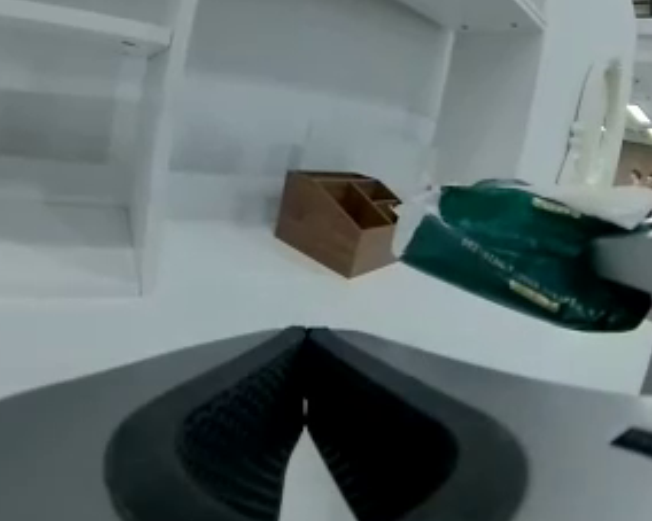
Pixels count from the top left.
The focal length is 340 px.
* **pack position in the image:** (536, 251)
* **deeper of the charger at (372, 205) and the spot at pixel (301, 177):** No charger in this image.
